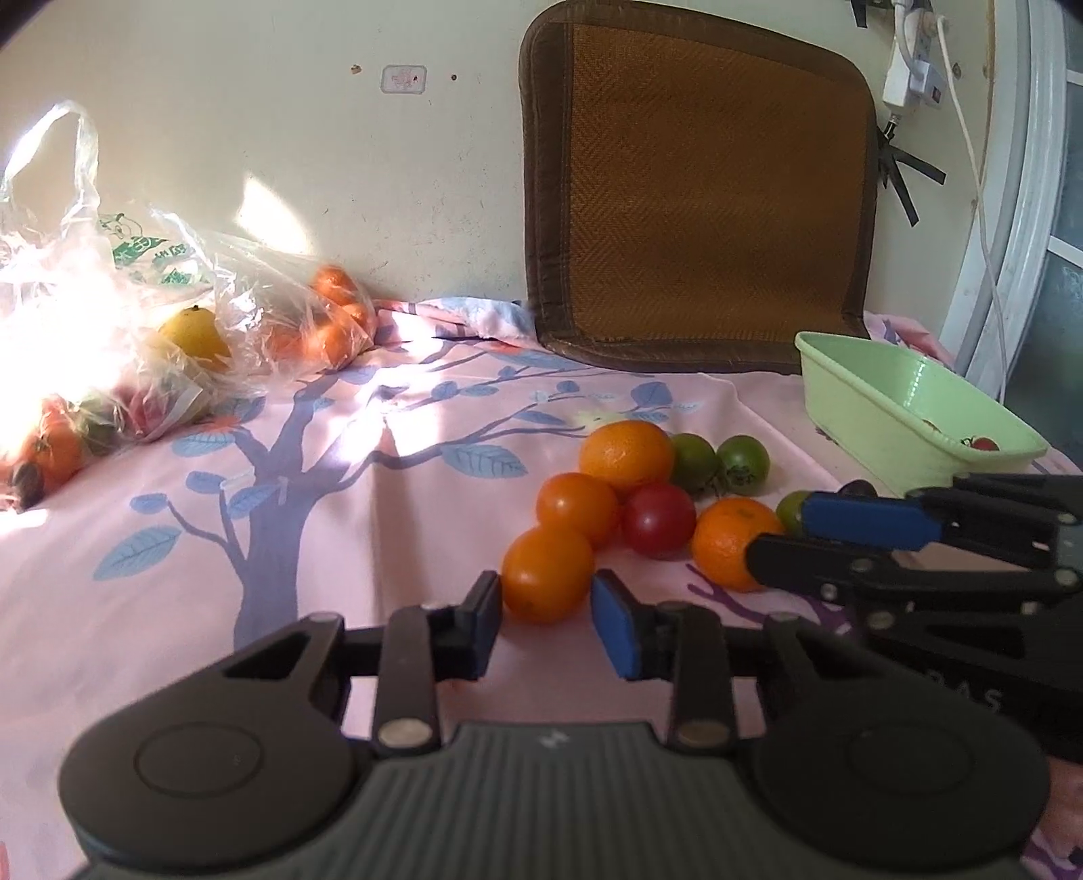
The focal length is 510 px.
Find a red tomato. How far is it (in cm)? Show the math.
Pixel: (658, 519)
Edges: (654, 559), (662, 483)
Size in the image = sqrt((662 - 654)^2 + (559 - 483)^2) = 76 px
Real size ≈ 2.9 cm
Distance = focal length * real size / size in the image = 510 * 2.9 / 76 = 19.5 cm
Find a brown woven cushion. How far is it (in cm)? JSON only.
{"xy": [697, 197], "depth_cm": 38.5}
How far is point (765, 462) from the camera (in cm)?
23.0
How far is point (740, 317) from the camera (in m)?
0.453
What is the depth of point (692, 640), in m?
0.086
